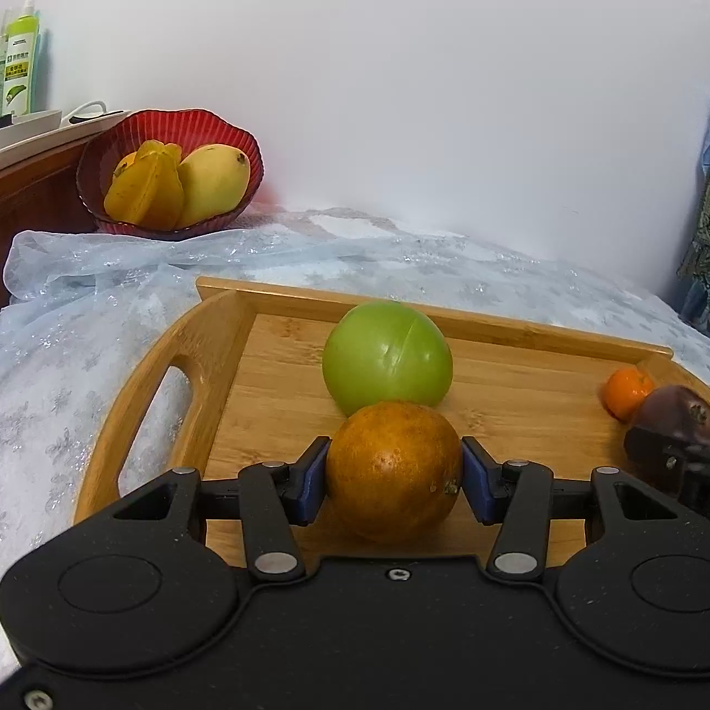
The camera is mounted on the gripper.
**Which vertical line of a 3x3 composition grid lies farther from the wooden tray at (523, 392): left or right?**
left

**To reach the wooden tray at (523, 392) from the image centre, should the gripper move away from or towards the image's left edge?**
away from

